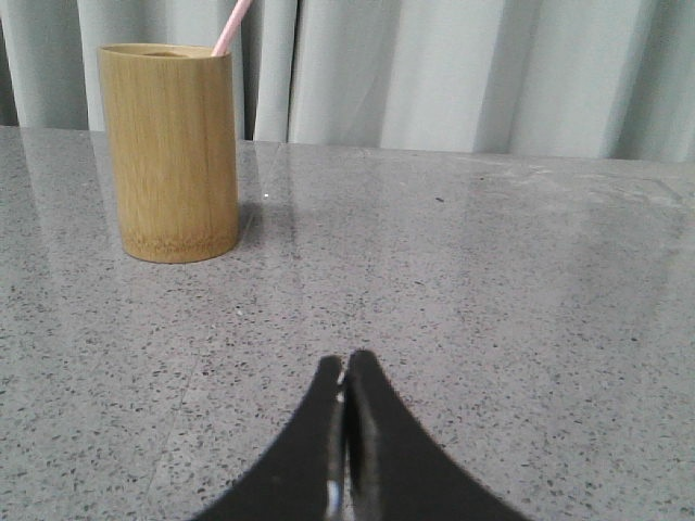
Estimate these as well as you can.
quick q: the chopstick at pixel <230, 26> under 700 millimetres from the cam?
yes
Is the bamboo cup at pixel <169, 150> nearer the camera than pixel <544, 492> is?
no
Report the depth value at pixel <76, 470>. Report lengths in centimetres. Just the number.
19.6
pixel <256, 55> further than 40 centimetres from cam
yes
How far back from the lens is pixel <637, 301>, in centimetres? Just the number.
34.2
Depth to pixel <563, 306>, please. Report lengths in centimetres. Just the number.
32.8
